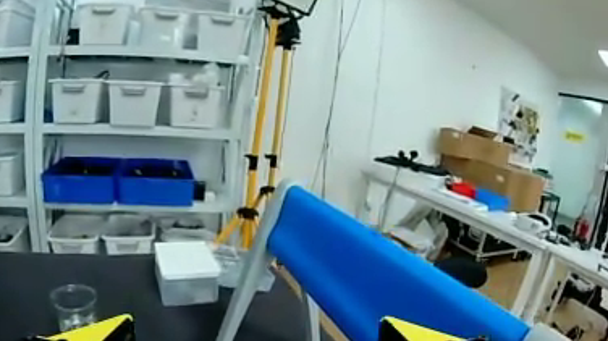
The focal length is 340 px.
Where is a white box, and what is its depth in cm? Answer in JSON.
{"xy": [185, 269], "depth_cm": 56.9}
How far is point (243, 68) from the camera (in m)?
2.014
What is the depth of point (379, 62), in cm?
260.9
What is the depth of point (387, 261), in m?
0.196
